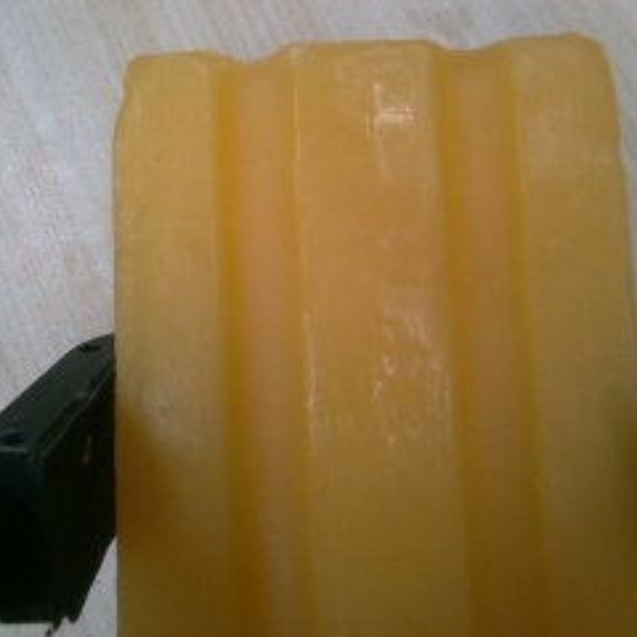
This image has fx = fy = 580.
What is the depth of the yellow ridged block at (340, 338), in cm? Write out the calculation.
Actual size: about 6.5 cm
Edges: (117, 341), (635, 335)
Apparent size = sqrt((635 - 117)^2 + (341 - 335)^2) = 518 px
Distance = focal length * actual size / apparent size = 580 * 6.5 / 518 = 7.3 cm
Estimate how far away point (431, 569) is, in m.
0.076
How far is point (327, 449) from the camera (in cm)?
7.6
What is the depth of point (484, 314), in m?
0.079
